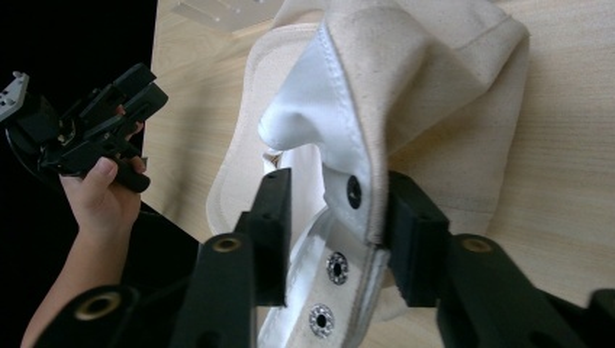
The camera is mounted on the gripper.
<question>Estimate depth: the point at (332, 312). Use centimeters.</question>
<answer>8.9 cm</answer>
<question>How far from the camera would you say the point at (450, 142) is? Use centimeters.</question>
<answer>12.1 cm</answer>
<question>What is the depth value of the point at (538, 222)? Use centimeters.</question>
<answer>14.3 cm</answer>
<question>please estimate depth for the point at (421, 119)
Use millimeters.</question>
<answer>95 mm</answer>
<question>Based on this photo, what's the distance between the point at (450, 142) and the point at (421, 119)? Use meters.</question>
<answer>0.033 m</answer>
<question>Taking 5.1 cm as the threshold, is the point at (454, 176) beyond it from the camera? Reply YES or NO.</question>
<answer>YES</answer>
